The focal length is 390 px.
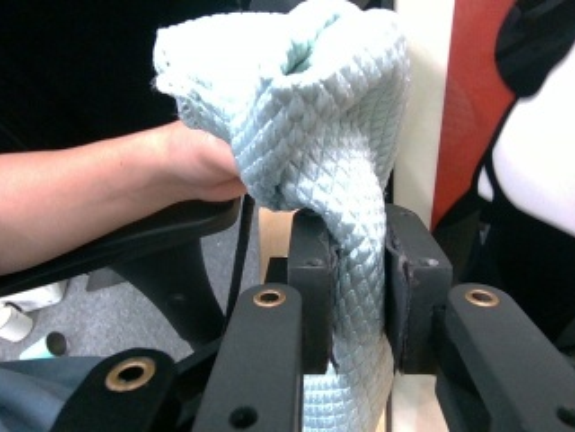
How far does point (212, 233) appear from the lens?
12.73 inches

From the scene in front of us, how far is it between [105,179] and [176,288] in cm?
15.8

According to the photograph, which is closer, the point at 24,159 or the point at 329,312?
the point at 329,312

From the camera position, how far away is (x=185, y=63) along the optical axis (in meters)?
0.09

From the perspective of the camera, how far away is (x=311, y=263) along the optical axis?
2.95 inches

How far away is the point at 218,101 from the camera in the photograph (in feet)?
0.28

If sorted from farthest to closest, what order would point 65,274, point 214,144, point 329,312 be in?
1. point 65,274
2. point 214,144
3. point 329,312

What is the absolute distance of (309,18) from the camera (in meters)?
0.08

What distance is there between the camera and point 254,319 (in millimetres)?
66

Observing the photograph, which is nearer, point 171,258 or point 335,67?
point 335,67

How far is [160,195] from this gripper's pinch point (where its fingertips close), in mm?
202

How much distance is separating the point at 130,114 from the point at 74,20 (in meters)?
0.28

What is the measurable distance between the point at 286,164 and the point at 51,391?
289 mm

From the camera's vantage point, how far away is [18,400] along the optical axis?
0.27 m

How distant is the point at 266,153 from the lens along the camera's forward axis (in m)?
0.08

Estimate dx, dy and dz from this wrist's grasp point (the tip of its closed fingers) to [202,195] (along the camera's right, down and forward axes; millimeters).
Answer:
(-76, -21, 162)

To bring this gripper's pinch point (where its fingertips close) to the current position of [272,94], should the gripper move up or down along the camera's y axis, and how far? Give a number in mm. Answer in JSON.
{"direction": "up", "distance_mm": 30}

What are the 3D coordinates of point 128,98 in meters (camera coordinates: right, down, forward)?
(-0.447, -0.334, 1.145)

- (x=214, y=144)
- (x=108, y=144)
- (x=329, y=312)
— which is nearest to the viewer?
(x=329, y=312)

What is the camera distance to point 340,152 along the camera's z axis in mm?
83

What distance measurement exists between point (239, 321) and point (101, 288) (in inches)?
59.04

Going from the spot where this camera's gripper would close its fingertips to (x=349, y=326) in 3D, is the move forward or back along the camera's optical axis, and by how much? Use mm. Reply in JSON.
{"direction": "back", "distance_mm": 23}

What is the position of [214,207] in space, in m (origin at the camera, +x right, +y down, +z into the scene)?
(-0.056, -0.006, 0.313)

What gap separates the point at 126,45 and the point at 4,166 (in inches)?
33.93

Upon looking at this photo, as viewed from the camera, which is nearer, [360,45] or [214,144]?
[360,45]

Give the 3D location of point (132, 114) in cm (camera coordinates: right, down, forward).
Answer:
(-45.3, -29.9, 118.7)

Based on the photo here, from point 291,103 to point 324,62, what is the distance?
1.0cm
